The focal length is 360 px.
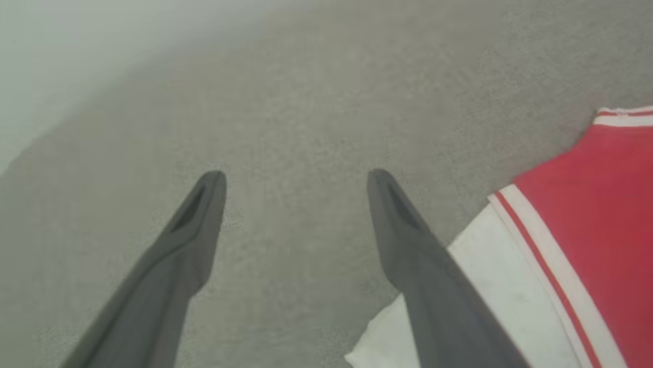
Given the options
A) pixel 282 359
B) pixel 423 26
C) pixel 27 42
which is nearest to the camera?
pixel 282 359

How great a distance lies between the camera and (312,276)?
23.5 cm

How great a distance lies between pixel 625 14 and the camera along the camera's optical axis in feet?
0.89

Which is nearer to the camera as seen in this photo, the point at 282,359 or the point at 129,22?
the point at 282,359

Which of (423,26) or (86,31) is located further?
(86,31)

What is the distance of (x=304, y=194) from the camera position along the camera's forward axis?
0.26 m

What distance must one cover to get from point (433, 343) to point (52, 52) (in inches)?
22.76

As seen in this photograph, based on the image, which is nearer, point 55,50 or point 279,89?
point 279,89

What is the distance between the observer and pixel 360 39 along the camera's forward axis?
314 mm

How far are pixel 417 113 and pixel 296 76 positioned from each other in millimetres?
112

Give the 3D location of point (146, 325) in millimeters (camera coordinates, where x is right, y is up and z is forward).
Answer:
(-32, -25, 64)

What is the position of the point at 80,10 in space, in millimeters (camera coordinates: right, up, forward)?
(-304, 213, 405)

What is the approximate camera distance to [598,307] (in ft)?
0.66

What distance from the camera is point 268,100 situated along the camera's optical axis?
30.2 cm

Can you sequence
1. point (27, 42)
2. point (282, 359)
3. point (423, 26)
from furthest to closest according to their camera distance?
point (27, 42) > point (423, 26) > point (282, 359)

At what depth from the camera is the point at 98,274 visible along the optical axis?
0.878ft

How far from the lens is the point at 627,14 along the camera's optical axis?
271mm

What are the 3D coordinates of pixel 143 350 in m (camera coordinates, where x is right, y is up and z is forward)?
(-0.032, -0.028, 0.061)

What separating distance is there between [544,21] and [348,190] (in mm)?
212

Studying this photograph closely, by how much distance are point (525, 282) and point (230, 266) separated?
0.599 feet

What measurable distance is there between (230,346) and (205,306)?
3.1cm

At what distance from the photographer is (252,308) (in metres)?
0.23

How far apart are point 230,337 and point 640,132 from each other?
0.29 meters
